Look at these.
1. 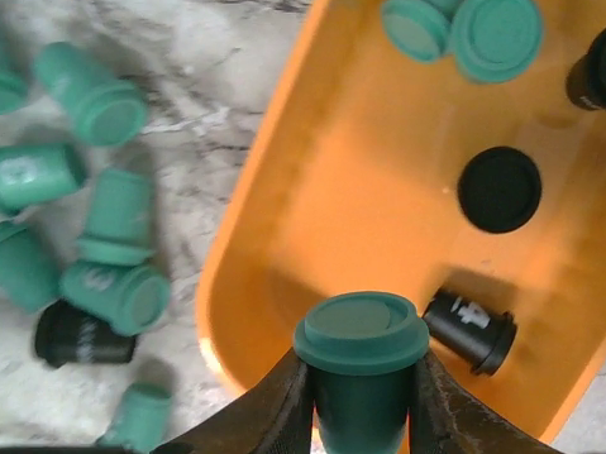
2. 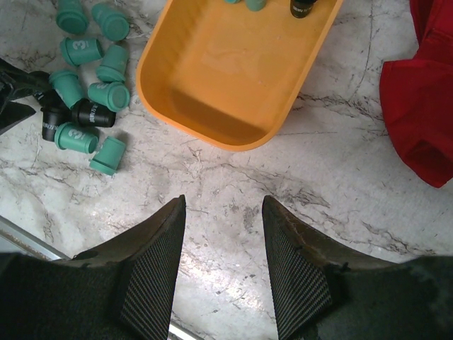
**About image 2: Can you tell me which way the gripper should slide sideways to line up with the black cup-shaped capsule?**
left

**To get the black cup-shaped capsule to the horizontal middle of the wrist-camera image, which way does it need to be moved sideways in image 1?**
left

